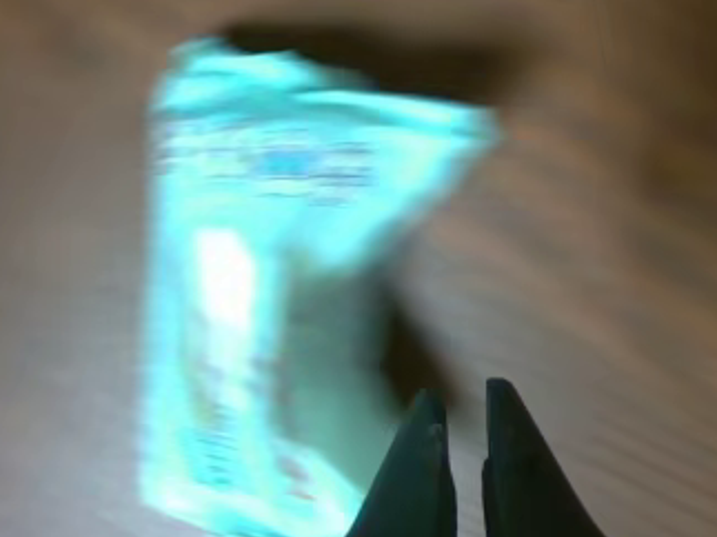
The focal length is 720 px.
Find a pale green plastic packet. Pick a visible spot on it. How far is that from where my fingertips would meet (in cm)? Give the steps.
Where the fingertips would meet: at (442, 445), depth ≈ 9.5 cm
Pale green plastic packet: at (309, 160), depth ≈ 17.5 cm
Ahead = object depth − fingertip depth = 17.5 − 9.5 = 8.0 cm
Right of the fingertips ≈ -3.3 cm
Down from the fingertips ≈ -4.0 cm
Distance = √(ahead² + right² + down²) = √(8.0² + (-3.3)² + (-4.0)²) = 9.5 cm
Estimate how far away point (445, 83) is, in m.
0.18
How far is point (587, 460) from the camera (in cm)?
18.1
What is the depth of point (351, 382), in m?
0.18
